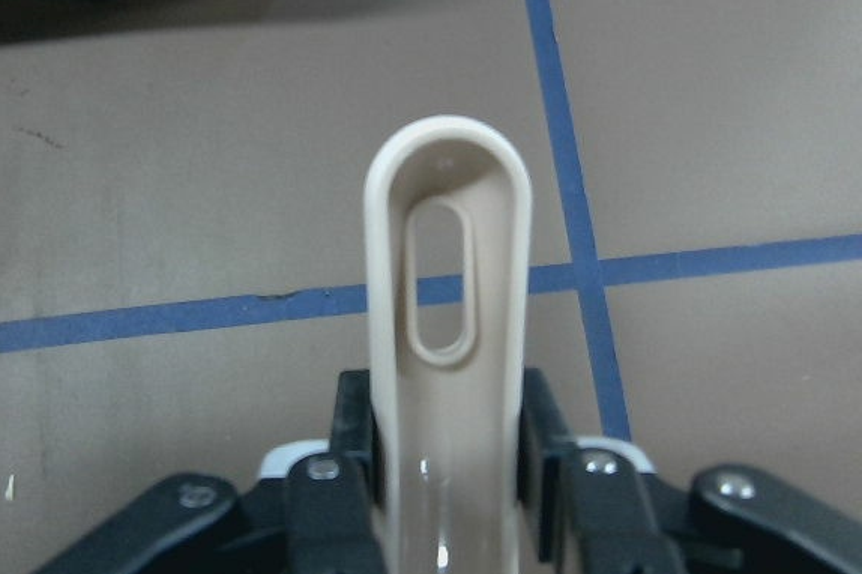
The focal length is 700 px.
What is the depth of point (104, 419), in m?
0.23
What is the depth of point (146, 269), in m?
0.24
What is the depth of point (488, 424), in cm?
14.9
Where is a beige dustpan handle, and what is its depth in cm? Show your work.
Location: (446, 404)
Opposite edges: (371, 356), (521, 356)
Size in the image = 521 - 371 = 150 px
Physical size ≈ 3.1 cm
Distance = focal length * physical size / size in the image = 700 * 3.1 / 150 = 14.5 cm
